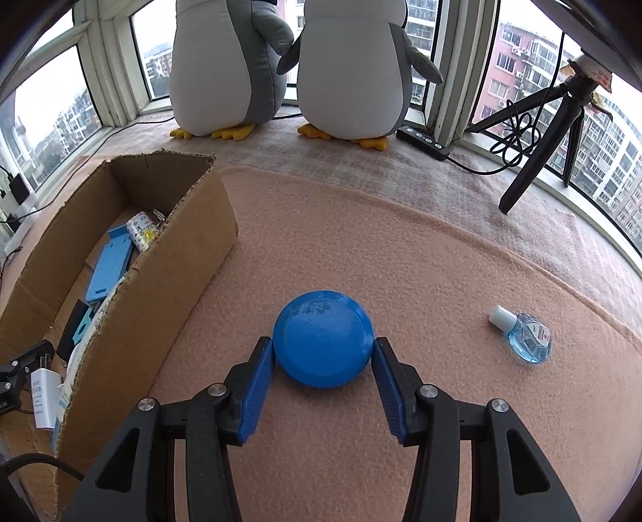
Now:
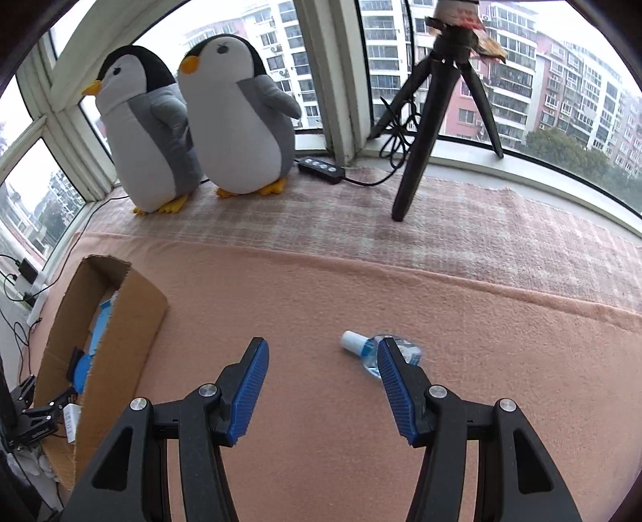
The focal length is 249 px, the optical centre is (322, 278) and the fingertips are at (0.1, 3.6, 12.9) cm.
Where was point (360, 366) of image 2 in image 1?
[504, 344]
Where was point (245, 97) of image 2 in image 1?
[393, 41]
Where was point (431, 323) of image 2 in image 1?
[544, 311]
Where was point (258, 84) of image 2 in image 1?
[404, 36]
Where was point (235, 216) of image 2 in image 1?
[330, 158]
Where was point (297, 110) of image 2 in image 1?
[436, 74]
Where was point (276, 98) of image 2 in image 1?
[419, 55]
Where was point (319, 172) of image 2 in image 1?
[424, 145]
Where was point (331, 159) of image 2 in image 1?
[430, 137]
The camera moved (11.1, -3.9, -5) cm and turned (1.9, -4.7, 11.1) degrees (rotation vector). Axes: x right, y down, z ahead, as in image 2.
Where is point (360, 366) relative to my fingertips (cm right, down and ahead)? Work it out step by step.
Match in image 1: (504, 344)
Lens distortion: too large to triangulate
Estimated depth ≈ 16.7 cm
Right of the camera ≈ 2.7 cm
Down from the camera ≈ 6.2 cm
Offset = (right, down, depth) - fingertips = (2.7, 6.2, 16.7) - (0.1, 3.6, 12.9) = (2.6, 2.6, 3.8) cm
Between the fingers? no
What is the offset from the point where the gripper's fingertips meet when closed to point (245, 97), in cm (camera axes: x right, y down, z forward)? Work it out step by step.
Match in image 1: (393, 41)
Lens distortion: too large to triangulate
Estimated depth ≈ 19.4 cm
Right of the camera ≈ -7.8 cm
Down from the camera ≈ -18.5 cm
Offset = (right, down, depth) - fingertips = (-7.8, -18.5, 19.4) - (0.1, 3.6, 12.9) = (-7.9, -22.1, 6.5) cm
Between the fingers? no
